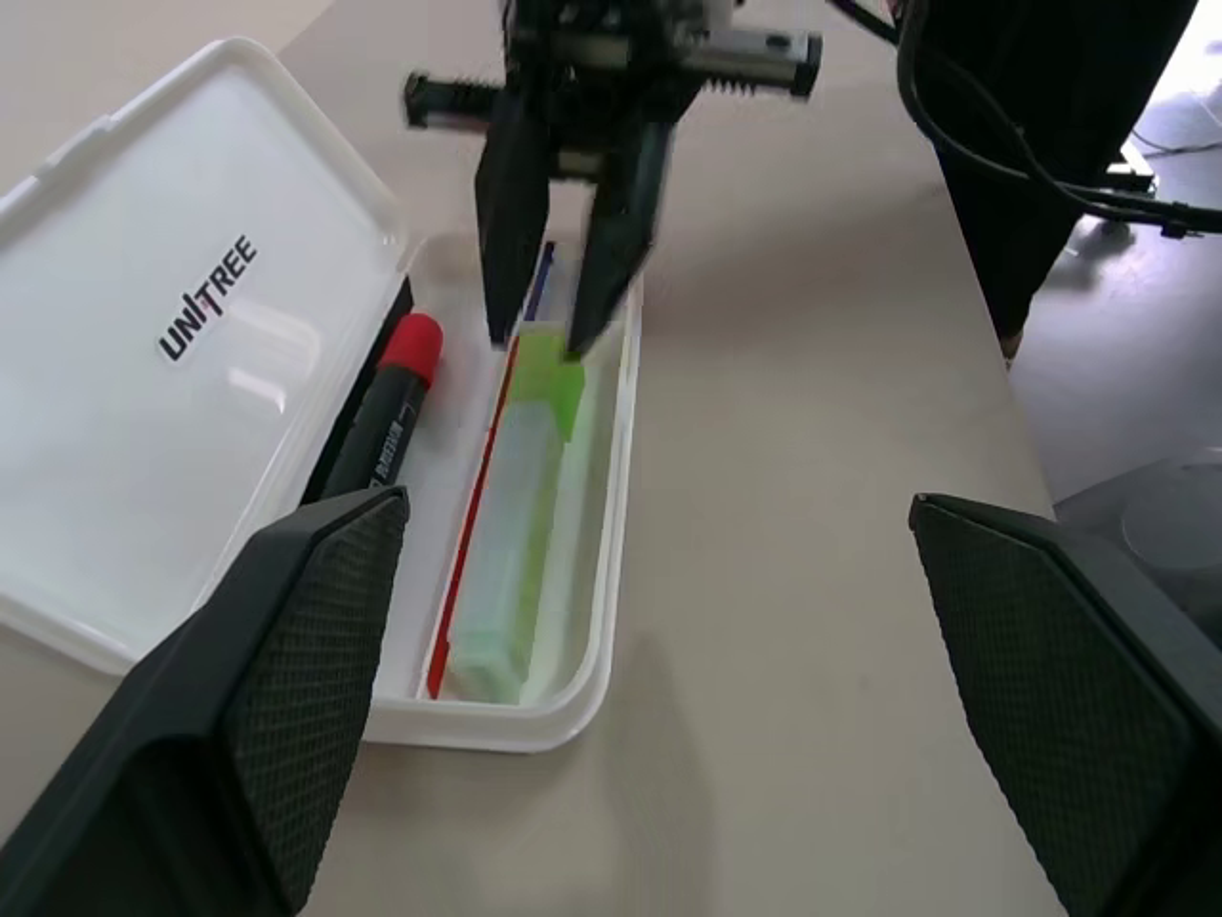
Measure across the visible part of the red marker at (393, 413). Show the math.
Real span ≈ 1.9 cm
Edge pixels: (363, 400), (415, 423)
Apparent span = √((415 − 363)² + (423 − 400)²) = 57 px
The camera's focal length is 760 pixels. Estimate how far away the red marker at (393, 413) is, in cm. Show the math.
Distance from the camera = focal length × real span ÷ apparent span = 760 × 1.9 ÷ 57 = 25.3 cm
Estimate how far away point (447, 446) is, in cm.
23.4
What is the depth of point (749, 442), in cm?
23.4
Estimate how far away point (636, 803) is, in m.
0.17
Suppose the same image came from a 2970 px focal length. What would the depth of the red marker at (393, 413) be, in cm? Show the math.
Distance from the camera = focal length × real span ÷ apparent span = 2970 × 1.9 ÷ 57 = 99.0 cm
